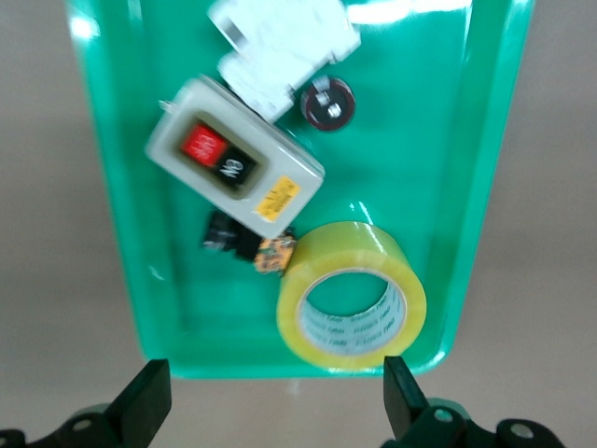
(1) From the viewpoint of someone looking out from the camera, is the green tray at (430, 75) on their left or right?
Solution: Right.
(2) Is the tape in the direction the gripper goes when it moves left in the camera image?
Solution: No.
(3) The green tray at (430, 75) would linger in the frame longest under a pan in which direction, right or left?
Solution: Right.
